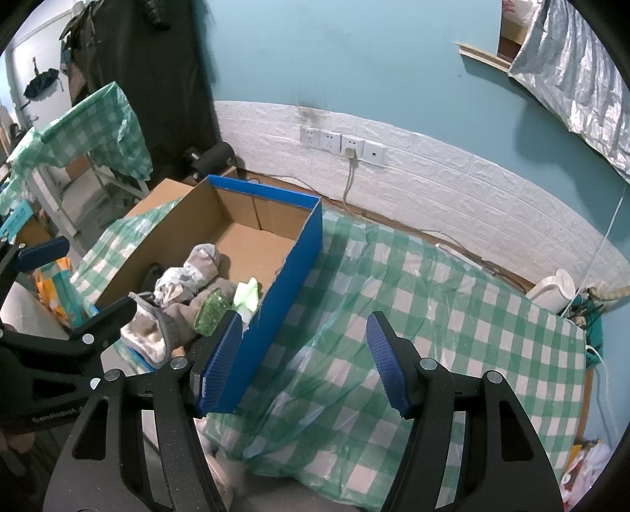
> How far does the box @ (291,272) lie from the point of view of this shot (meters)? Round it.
0.30 meters
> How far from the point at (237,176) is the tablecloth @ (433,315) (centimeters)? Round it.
109 centimeters
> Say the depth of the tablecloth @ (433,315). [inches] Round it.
13 inches
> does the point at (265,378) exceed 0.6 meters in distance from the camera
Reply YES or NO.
NO
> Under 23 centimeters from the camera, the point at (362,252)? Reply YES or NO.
NO
